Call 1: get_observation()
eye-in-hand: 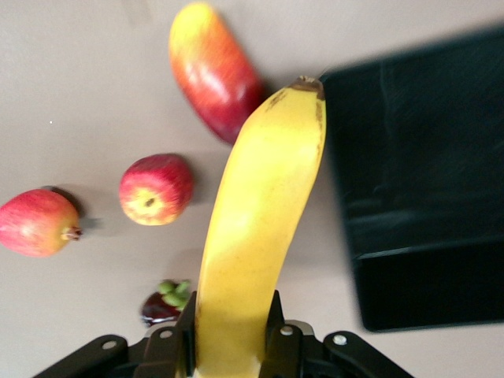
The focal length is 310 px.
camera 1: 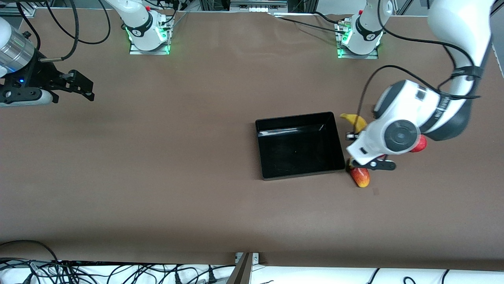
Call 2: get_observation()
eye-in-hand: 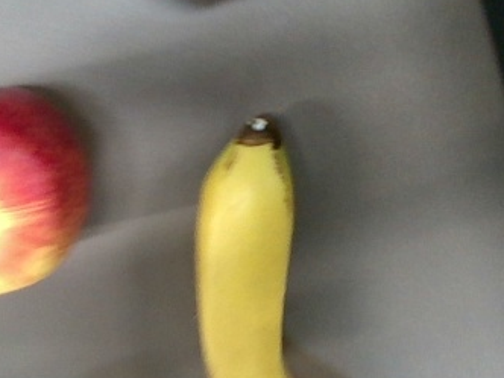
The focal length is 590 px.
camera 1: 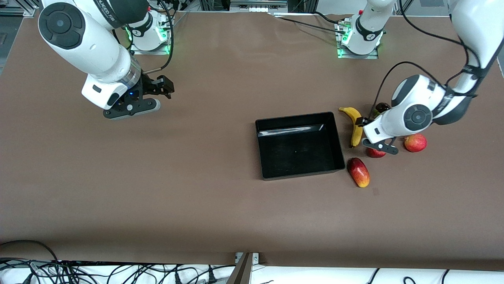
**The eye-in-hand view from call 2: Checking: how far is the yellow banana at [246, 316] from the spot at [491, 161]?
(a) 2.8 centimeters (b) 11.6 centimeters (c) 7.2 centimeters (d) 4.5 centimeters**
b

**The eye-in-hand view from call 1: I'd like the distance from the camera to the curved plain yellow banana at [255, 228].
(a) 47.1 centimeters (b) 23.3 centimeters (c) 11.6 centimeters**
c

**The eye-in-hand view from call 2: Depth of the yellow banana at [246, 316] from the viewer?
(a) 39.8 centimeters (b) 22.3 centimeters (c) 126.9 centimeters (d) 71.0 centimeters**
b

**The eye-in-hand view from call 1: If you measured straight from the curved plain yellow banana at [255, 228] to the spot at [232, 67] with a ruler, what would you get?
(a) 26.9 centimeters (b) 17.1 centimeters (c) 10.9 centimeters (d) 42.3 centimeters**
b

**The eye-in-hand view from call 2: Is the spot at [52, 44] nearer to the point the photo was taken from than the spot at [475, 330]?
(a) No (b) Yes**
b

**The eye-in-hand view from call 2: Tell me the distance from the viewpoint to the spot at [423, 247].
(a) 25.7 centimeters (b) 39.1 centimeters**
a

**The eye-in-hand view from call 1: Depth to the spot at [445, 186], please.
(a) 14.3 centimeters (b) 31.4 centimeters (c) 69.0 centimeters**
b

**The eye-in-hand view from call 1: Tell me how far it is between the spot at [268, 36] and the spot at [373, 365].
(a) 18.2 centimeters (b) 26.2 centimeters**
b

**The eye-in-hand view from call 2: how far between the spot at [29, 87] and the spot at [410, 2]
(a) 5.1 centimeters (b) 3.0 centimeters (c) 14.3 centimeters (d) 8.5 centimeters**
c

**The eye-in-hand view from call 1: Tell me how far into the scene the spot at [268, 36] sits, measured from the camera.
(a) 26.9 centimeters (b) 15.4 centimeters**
a

